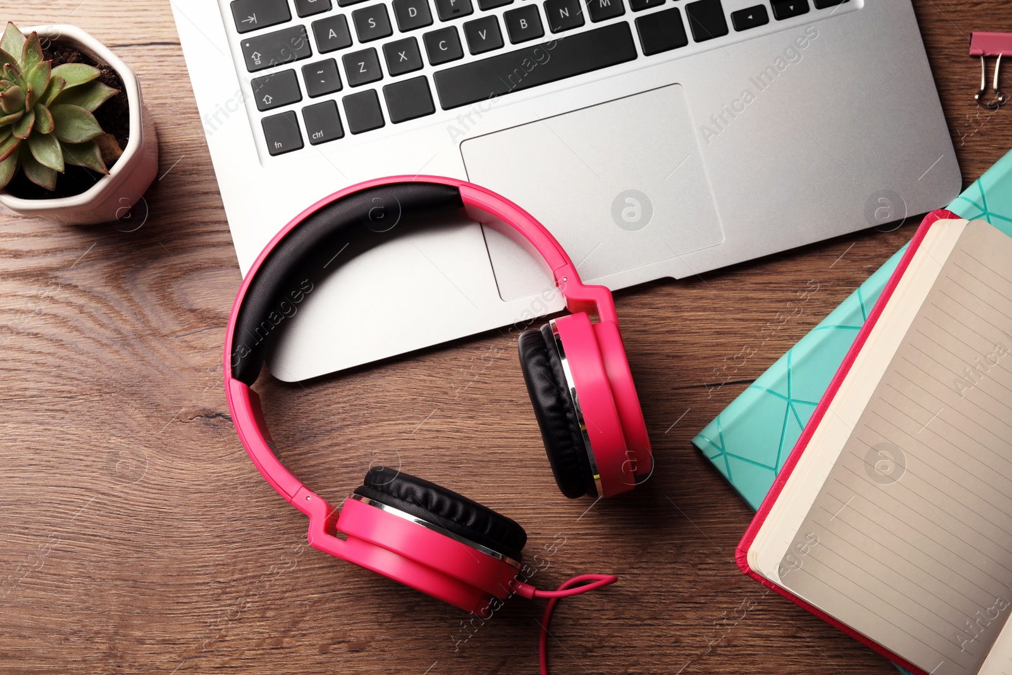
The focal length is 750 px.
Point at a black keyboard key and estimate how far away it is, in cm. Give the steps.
Position in the image: (546, 71)
Edge pixels: (436, 91), (645, 16)
Span in pixels = √((645 − 436)² + (91 − 16)²) = 222 px
Physical span ≈ 10.3 cm
Distance from the camera = focal length × physical span / span in pixels = 750 × 10.3 / 222 = 34.8 cm
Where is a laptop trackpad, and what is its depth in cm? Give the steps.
Position in the image: (602, 189)
Edge pixels: (473, 181), (708, 183)
Span in pixels = √((708 − 473)² + (183 − 181)²) = 235 px
Physical span ≈ 11.0 cm
Distance from the camera = focal length × physical span / span in pixels = 750 × 11.0 / 235 = 35.1 cm
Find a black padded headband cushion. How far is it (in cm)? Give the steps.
Position in the image: (319, 253)
Edge pixels: (232, 344), (422, 182)
Span in pixels = √((422 − 232)² + (344 − 182)²) = 250 px
Physical span ≈ 10.9 cm
Distance from the camera = focal length × physical span / span in pixels = 750 × 10.9 / 250 = 32.7 cm
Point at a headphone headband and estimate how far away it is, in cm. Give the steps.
Position in the image: (322, 249)
Edge pixels: (228, 398), (489, 191)
Span in pixels = √((489 − 228)² + (398 − 191)²) = 333 px
Physical span ≈ 14.5 cm
Distance from the camera = focal length × physical span / span in pixels = 750 × 14.5 / 333 = 32.7 cm
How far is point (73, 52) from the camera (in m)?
0.33
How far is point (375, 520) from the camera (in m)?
0.30
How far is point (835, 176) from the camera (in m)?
0.35
